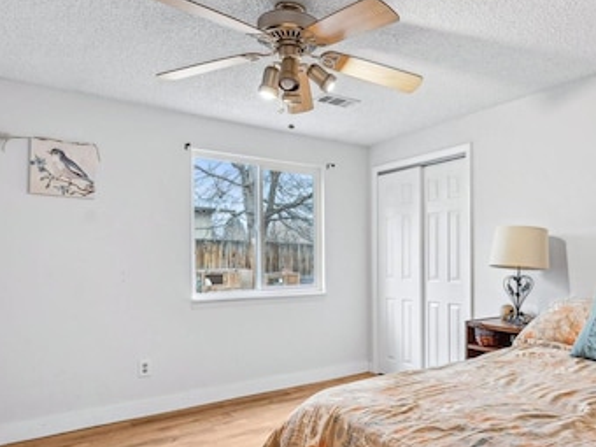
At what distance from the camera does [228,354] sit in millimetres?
4121

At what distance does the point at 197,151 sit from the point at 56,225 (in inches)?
45.3

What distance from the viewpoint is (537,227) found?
304 centimetres

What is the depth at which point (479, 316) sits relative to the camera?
3.61 metres

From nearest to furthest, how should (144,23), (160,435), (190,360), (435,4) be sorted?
1. (435,4)
2. (144,23)
3. (160,435)
4. (190,360)

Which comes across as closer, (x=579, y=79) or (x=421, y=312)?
(x=579, y=79)

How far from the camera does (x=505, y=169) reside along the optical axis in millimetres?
3444

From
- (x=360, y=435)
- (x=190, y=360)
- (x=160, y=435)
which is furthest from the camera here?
(x=190, y=360)

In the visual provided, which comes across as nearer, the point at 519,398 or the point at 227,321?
the point at 519,398

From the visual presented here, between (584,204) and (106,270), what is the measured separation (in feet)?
11.1

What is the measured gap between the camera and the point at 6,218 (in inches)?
138

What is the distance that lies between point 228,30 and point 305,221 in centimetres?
234

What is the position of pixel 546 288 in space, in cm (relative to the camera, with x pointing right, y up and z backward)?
(175, -46, -308)

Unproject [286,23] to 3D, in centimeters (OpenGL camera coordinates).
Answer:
(-2, 84, -215)

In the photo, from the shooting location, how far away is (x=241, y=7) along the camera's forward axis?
236 centimetres

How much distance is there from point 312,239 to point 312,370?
1.26 meters

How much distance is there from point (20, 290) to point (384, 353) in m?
3.01

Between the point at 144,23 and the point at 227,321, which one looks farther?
the point at 227,321

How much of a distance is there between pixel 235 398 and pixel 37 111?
2.54 m

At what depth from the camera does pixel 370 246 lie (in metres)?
4.87

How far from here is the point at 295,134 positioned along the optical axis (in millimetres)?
4573

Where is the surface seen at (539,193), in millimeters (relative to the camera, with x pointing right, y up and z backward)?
(1724, 215, -3174)

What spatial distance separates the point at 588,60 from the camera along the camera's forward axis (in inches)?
105
